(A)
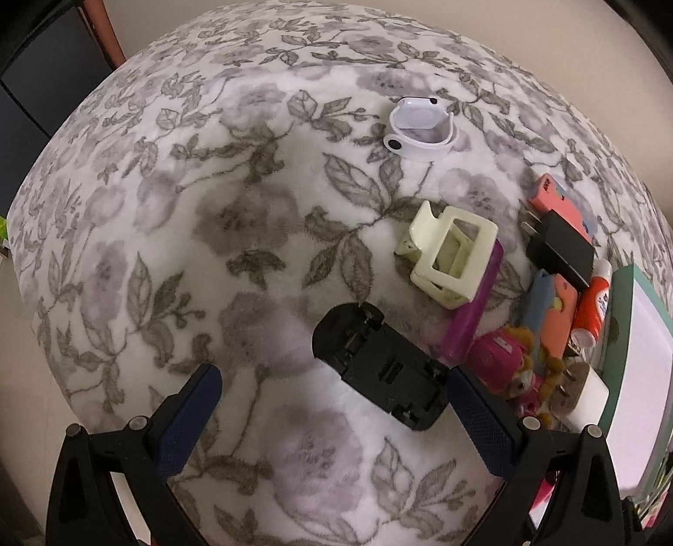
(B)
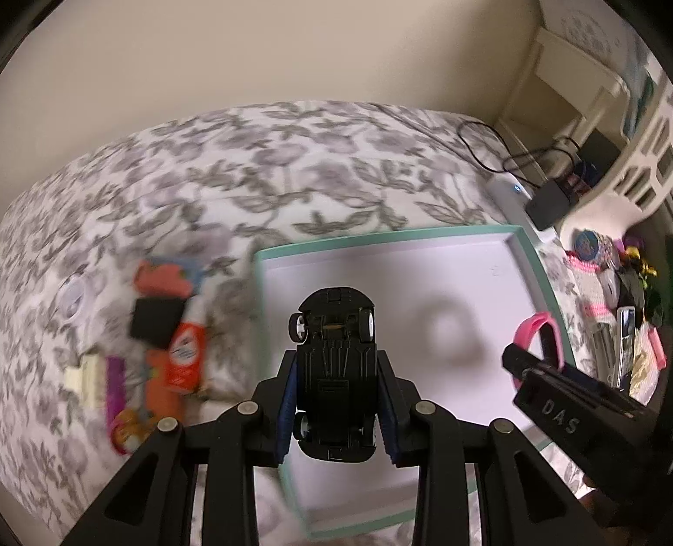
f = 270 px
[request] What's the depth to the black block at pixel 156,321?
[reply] 18.1 centimetres
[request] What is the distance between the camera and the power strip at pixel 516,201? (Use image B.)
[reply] 28.4 centimetres
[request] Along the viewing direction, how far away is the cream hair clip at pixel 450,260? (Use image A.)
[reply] 15.7 centimetres
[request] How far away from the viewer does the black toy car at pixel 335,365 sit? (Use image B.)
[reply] 10.3 centimetres
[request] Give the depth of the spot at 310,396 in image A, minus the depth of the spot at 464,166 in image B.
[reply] -20.9 centimetres
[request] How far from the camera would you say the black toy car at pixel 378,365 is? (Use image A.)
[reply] 11.7 centimetres
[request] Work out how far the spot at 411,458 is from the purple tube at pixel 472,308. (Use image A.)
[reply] 9.4 centimetres
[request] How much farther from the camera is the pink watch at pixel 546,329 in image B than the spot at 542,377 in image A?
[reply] 3.9 centimetres
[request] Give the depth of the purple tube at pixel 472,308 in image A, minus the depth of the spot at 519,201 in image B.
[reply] -14.8 centimetres
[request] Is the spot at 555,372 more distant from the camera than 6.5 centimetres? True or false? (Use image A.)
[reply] True
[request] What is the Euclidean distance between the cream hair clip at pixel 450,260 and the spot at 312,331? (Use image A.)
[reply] 9.6 centimetres
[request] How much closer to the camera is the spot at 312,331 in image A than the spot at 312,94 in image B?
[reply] 25.3 centimetres
